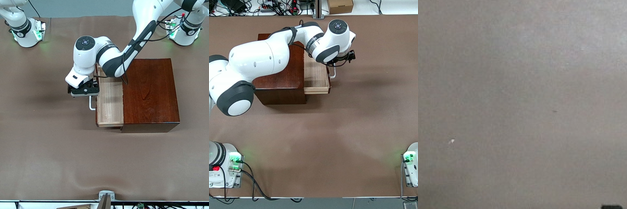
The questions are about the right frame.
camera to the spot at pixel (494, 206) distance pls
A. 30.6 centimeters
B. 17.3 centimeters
A. 30.6 centimeters
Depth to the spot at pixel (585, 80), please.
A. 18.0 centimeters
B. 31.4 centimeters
B. 31.4 centimeters
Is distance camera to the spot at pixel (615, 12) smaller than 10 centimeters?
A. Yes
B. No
B. No
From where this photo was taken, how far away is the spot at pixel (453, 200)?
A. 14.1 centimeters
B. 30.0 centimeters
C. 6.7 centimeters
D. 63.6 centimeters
B. 30.0 centimeters
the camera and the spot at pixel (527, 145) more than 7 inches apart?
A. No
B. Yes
B. Yes
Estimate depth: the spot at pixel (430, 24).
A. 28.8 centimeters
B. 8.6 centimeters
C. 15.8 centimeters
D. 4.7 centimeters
A. 28.8 centimeters
